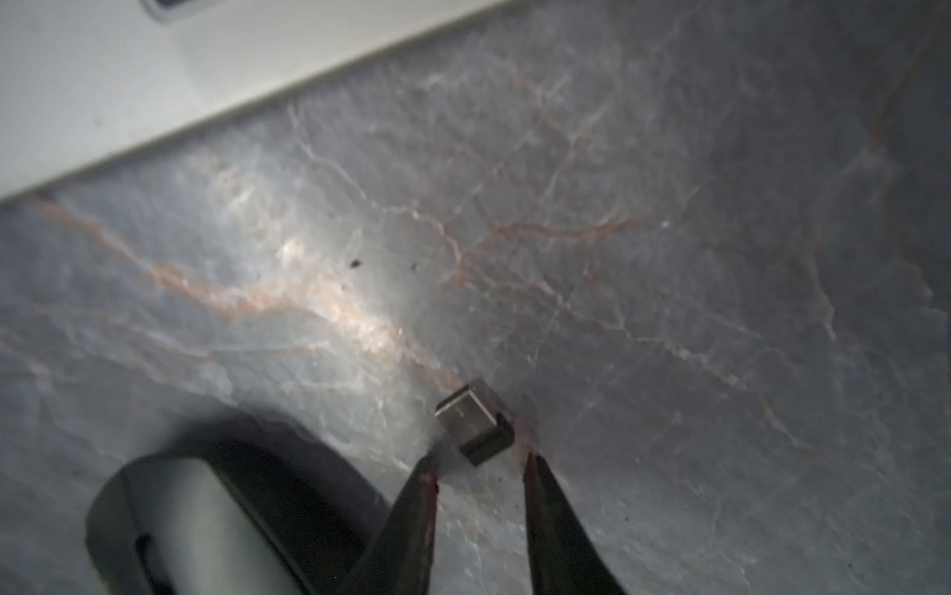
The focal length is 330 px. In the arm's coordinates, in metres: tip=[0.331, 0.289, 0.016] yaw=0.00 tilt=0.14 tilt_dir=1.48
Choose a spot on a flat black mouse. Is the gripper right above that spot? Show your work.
Flat black mouse: at (170, 525)
Spot straight below the gripper: (480, 468)
Offset right in the image ≈ -0.077 m
Offset up in the image ≈ 0.001 m
Image right, in the arm's axes = (cos(yaw), sin(yaw)) = (cos(0.00), sin(0.00)) = (1.000, 0.000)
Image up, in the arm's axes = (-sin(yaw), cos(yaw)) = (0.000, 1.000)
Move = offset right · image right + offset up · image up = -0.077 · (1.000, 0.000) + 0.001 · (0.000, 1.000) = (-0.077, 0.001) m
Goal = tip + move = (0.331, 0.289) + (-0.077, 0.001) = (0.254, 0.290) m
Length of the move = √((-0.077)² + 0.001²) = 0.077 m
Lined up (within 0.02 m)? 0.077 ≥ 0.02, so no
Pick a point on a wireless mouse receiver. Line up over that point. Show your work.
Wireless mouse receiver: at (475, 422)
Spot straight below the gripper: (480, 468)
Offset right in the image ≈ -0.001 m
Offset up in the image ≈ 0.018 m
Image right, in the arm's axes = (cos(yaw), sin(yaw)) = (cos(0.00), sin(0.00)) = (1.000, 0.000)
Image up, in the arm's axes = (-sin(yaw), cos(yaw)) = (0.000, 1.000)
Move = offset right · image right + offset up · image up = -0.001 · (1.000, 0.000) + 0.018 · (0.000, 1.000) = (-0.001, 0.018) m
Goal = tip + move = (0.331, 0.289) + (-0.001, 0.018) = (0.330, 0.307) m
Length of the move = √((-0.001)² + 0.018²) = 0.018 m
Lined up before moving (within 0.02 m)? 0.018 < 0.02, so yes
